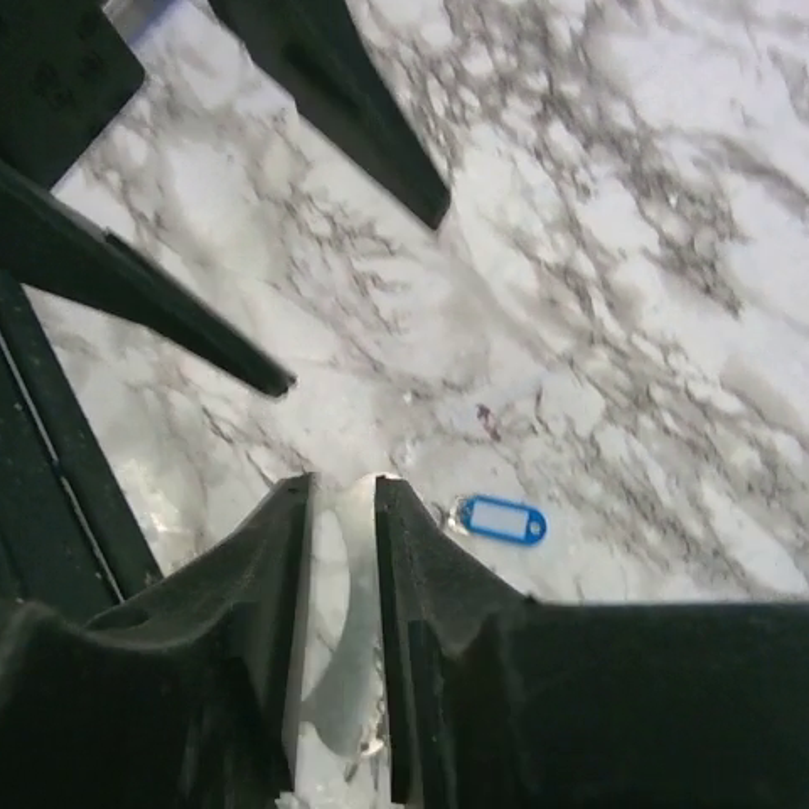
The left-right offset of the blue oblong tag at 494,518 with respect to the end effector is 7.5 cm to the right.
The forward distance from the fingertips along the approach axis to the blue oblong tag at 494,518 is 11.4 cm.
